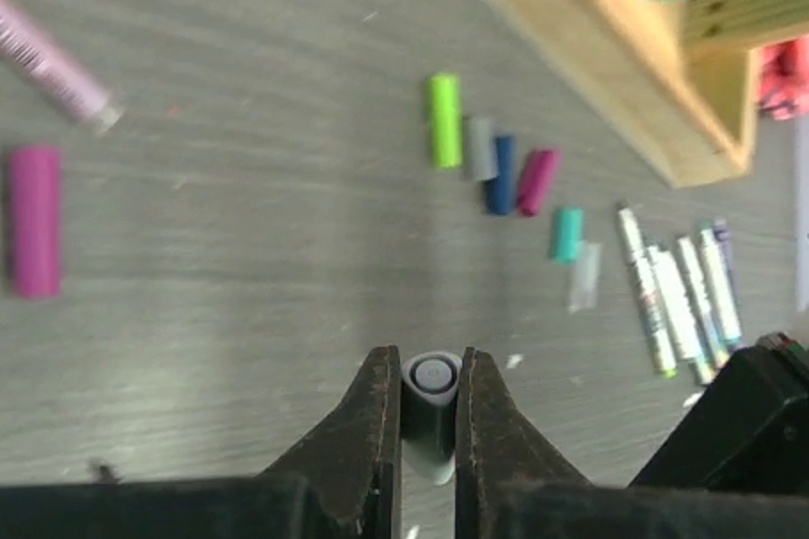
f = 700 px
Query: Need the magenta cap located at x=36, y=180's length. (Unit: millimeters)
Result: 42
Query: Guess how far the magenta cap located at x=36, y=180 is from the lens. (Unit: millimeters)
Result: 190
